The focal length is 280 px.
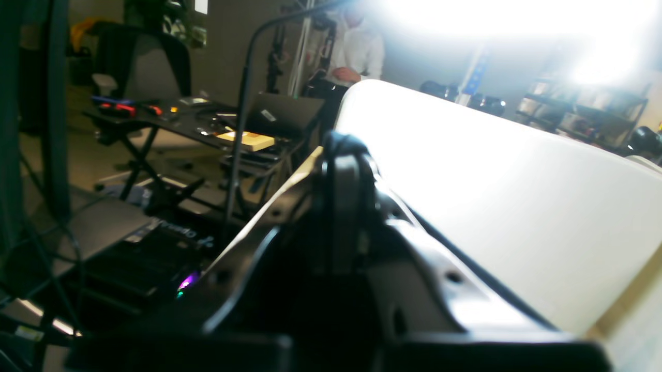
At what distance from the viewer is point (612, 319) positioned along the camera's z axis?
69.5cm

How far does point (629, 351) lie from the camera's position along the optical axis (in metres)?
0.642

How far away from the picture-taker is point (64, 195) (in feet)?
1.537

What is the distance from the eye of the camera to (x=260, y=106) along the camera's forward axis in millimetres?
1158

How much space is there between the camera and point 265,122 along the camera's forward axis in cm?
116.3

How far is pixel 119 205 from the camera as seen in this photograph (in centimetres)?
53.4
